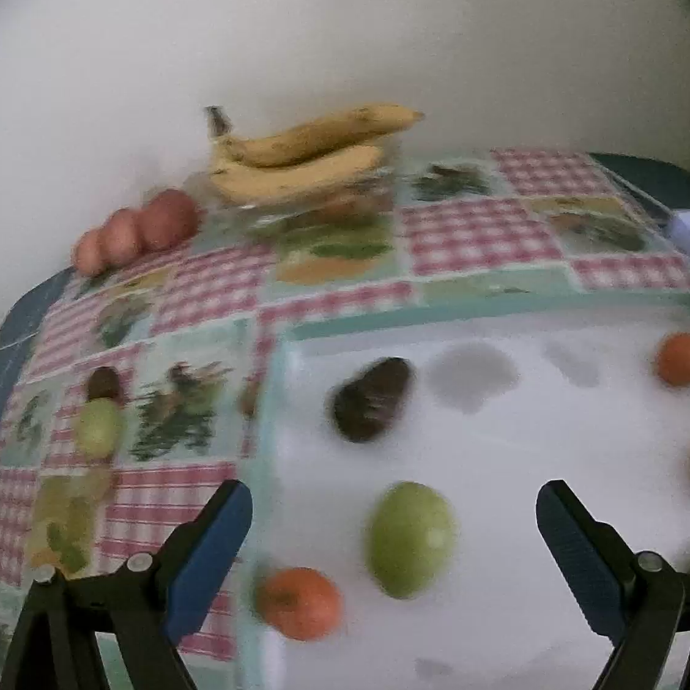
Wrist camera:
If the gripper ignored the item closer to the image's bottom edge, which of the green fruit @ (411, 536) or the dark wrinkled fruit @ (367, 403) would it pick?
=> the dark wrinkled fruit
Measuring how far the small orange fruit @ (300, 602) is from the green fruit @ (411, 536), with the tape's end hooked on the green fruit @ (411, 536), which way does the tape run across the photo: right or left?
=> left
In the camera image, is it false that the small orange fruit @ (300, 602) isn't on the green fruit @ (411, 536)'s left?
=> yes
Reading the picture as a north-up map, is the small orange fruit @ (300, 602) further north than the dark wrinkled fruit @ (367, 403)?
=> no
